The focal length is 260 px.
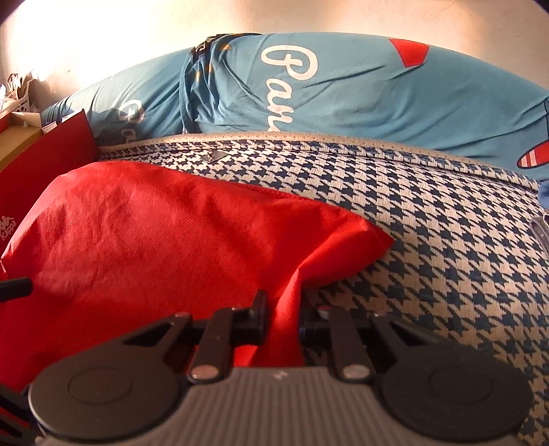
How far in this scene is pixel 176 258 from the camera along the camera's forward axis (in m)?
0.157

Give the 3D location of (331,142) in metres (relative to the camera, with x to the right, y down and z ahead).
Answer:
(0.067, -0.125, 0.317)

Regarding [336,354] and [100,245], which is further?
[100,245]

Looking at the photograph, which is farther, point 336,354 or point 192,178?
point 192,178

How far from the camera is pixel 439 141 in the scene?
29.2 cm

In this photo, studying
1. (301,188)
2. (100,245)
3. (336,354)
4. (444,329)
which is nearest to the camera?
(336,354)

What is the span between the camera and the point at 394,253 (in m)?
0.193

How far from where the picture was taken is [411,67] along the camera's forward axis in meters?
0.258

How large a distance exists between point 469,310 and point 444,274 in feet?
0.123

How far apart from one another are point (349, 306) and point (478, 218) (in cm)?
17.9

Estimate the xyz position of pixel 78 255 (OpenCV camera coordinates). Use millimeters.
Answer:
(-170, 15, 165)

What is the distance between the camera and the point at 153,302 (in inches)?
5.77

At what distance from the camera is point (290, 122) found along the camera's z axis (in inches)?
13.50

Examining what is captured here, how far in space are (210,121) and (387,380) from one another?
1.340 ft

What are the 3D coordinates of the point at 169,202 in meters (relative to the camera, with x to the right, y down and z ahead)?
(-0.079, -0.025, 0.168)

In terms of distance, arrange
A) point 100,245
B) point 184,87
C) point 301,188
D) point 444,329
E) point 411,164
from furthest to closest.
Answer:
1. point 184,87
2. point 411,164
3. point 301,188
4. point 100,245
5. point 444,329

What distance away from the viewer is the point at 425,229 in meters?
0.207

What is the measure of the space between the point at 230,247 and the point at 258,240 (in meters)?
0.018

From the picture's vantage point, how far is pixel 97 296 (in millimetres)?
153

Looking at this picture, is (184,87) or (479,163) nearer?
(479,163)

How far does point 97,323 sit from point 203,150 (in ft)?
0.972

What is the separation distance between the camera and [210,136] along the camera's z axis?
35.5 centimetres

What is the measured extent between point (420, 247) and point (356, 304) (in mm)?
81
